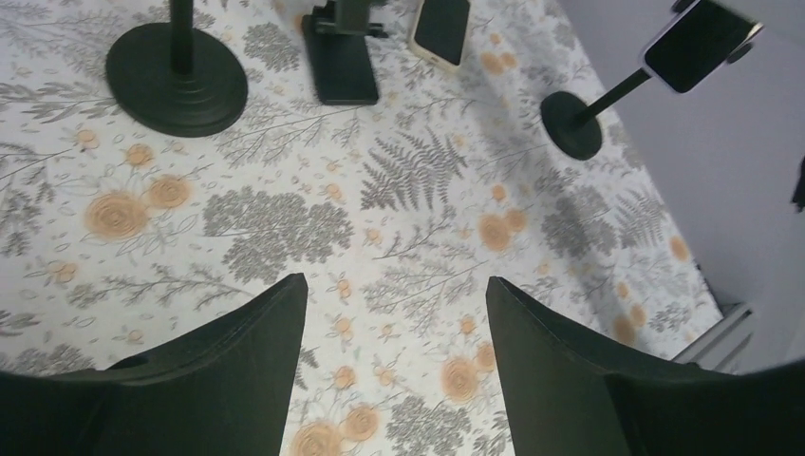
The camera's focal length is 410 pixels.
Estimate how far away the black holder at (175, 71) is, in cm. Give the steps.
Actual size ≈ 11.2 cm
Edges: (136, 28), (217, 132)
Apparent size = sqrt((217 - 136)^2 + (132 - 28)^2) = 132 px
Depth = focal length * actual size / apparent size = 410 * 11.2 / 132 = 34.8 cm
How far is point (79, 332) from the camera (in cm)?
27.8
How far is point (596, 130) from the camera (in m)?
0.621
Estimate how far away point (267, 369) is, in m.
0.108
